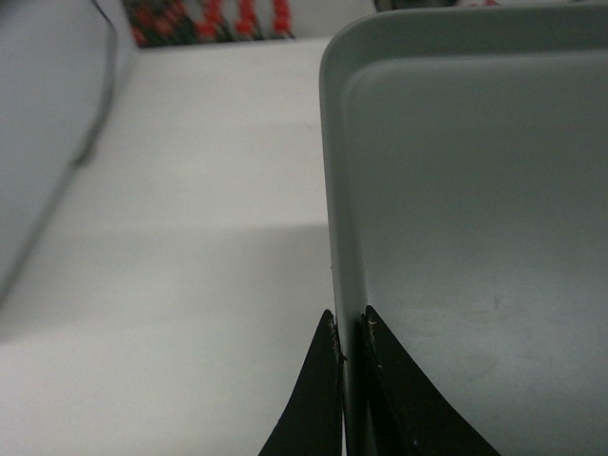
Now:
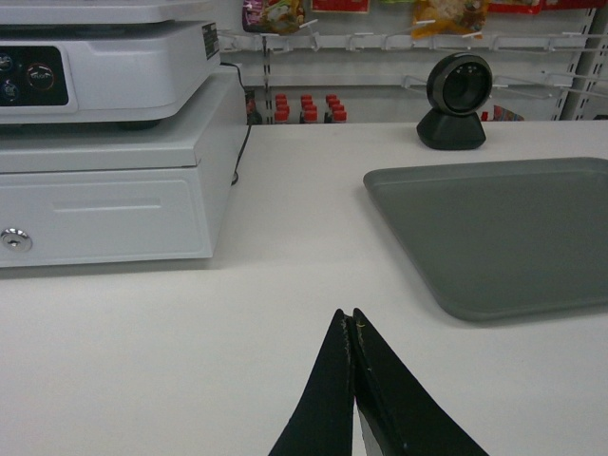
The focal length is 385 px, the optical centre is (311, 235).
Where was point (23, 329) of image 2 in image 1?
out of view
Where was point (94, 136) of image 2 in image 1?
out of view
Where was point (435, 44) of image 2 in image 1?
out of view
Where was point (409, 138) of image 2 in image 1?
hidden
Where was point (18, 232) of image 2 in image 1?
out of view
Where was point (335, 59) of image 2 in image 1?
out of view
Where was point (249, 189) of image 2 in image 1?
[101, 171]
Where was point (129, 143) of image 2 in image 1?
out of view
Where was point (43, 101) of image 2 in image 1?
out of view
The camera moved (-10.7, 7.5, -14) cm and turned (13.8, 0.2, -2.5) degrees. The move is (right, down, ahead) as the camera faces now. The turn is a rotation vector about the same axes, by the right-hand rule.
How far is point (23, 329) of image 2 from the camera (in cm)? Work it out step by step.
Same point in image 1: out of view, so can't triangulate
Estimated depth ≈ 27.4 cm
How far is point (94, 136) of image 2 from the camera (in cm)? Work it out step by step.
Same point in image 1: out of view, so can't triangulate
Estimated depth ≈ 29.5 cm
